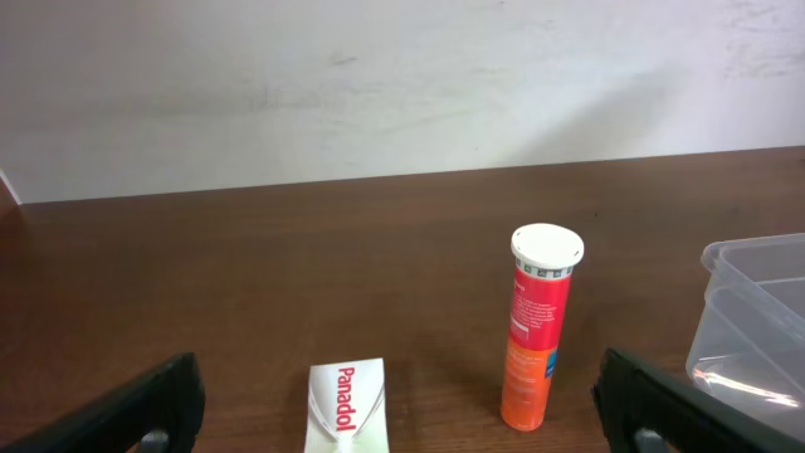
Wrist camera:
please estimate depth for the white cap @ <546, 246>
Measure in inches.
7.9 inches
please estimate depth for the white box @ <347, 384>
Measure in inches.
10.3 inches
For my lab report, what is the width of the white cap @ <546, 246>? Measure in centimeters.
3.5 centimeters
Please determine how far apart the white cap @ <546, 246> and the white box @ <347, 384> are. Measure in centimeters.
15.3 centimeters
